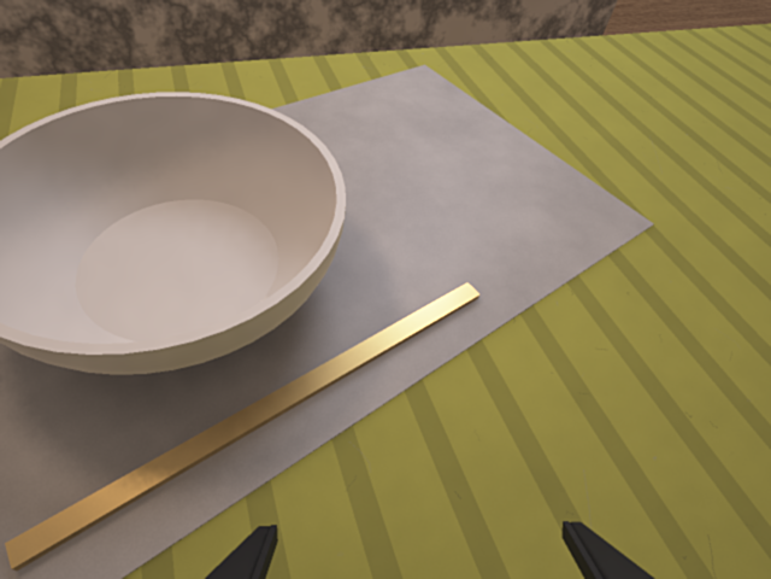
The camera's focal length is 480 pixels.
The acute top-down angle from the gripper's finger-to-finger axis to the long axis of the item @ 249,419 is 36°.
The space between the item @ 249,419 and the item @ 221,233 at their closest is 2.6 centimeters.
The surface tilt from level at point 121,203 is 35°.
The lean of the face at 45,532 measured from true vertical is 90°.
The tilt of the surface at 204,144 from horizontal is 58°.
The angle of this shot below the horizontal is 51°.
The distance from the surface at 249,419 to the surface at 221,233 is 11.6 centimeters.
